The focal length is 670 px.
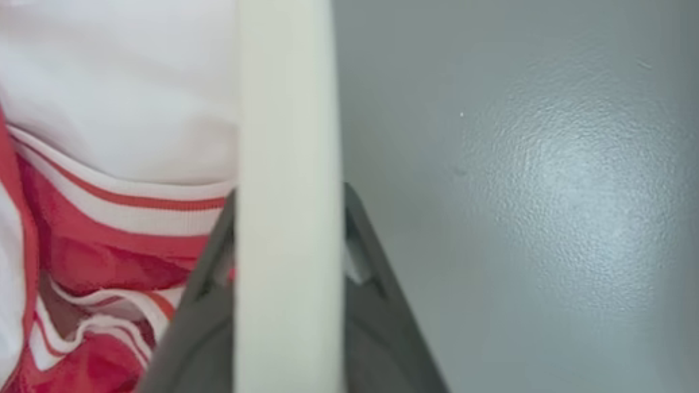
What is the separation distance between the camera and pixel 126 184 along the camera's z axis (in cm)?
16.0

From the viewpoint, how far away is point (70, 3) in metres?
0.158

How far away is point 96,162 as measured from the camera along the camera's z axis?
16.0cm

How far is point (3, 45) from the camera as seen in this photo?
157 millimetres

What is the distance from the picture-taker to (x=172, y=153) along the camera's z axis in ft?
0.520

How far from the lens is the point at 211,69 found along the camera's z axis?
0.156 metres

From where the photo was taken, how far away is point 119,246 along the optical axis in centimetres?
16.6

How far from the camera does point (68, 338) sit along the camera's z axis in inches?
7.01

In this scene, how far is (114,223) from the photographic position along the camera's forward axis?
16.3 cm

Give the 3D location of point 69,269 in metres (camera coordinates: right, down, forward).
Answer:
(-0.076, 0.020, 0.175)
